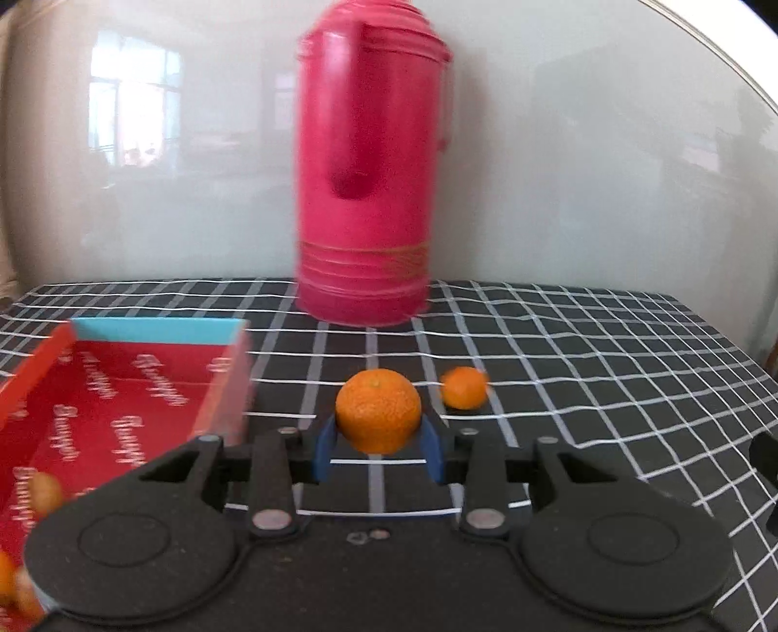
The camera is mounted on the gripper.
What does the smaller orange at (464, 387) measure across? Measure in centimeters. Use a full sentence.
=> The estimated width of the smaller orange at (464, 387) is 3.3 cm.
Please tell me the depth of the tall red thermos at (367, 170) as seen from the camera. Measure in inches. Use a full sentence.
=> In this image, the depth of the tall red thermos at (367, 170) is roughly 11.0 in.
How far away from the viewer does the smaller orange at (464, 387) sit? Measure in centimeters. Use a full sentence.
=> The estimated depth of the smaller orange at (464, 387) from the camera is 23.7 cm.
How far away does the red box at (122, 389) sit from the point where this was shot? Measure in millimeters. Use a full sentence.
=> The camera sees the red box at (122, 389) at a depth of 231 mm.
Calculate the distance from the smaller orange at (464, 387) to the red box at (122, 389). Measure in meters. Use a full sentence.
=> The actual distance between the smaller orange at (464, 387) and the red box at (122, 389) is close to 0.261 m.
